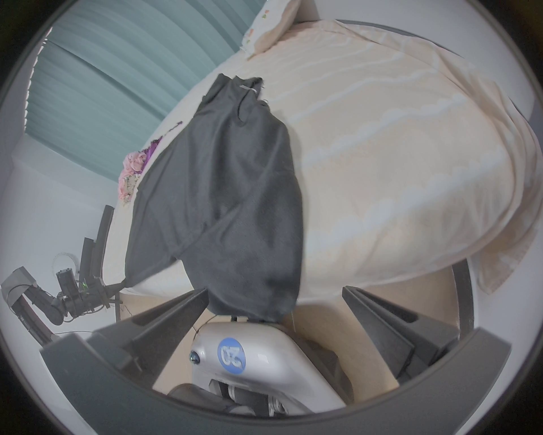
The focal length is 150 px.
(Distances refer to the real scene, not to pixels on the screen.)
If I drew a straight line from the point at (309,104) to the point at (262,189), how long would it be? roughly 14.0 centimeters
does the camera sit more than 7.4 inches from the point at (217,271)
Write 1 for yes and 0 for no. 0
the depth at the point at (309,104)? roughly 16.1 centimeters
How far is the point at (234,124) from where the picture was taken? roughly 21.9 centimeters
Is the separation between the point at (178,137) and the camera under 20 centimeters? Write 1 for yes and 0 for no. 0
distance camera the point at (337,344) roughly 36.0 centimeters
